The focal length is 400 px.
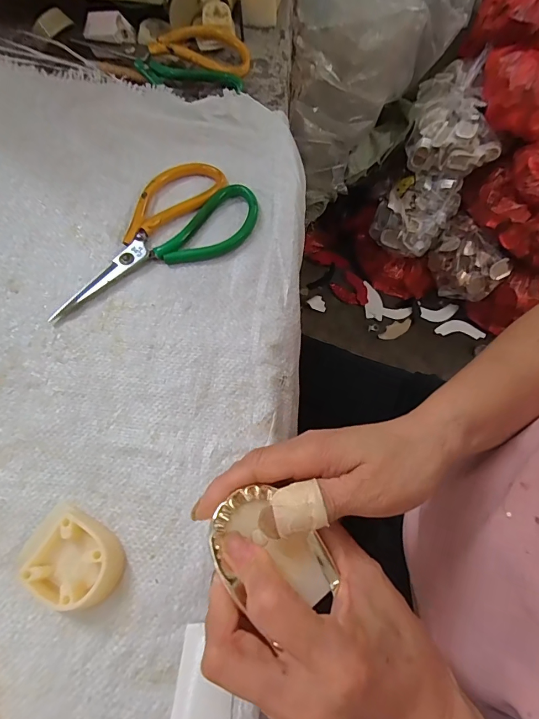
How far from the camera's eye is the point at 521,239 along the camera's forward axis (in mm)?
934

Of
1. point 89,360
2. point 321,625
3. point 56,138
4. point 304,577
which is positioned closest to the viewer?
point 321,625

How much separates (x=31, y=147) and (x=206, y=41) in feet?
0.710

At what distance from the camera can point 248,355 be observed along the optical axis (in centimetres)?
31.1

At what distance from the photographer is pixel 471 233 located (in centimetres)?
100.8

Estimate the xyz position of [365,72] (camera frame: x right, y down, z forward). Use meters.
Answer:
(0.195, -0.582, 0.814)

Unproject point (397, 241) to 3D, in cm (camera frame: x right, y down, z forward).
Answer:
(32.7, -30.1, 102.1)

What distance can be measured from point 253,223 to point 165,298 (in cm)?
10.1

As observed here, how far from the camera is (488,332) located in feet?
3.700

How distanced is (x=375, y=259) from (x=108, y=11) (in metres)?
0.880

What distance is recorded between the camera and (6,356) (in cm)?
31.0

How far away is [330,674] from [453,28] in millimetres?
1179

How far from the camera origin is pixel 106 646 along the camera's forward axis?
9.56 inches

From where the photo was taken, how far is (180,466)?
281mm

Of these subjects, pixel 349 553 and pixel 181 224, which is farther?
pixel 181 224

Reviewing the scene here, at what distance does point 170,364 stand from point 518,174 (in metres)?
0.932

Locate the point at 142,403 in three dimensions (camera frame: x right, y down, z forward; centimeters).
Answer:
(-9.5, 3.3, 29.8)

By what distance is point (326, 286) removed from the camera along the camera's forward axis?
1.155 m

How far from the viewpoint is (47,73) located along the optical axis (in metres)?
0.404

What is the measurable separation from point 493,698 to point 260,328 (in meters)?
0.263

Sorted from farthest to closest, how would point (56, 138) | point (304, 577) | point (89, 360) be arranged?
point (56, 138) → point (89, 360) → point (304, 577)

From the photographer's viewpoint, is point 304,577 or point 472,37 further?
point 472,37

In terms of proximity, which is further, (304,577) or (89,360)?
(89,360)
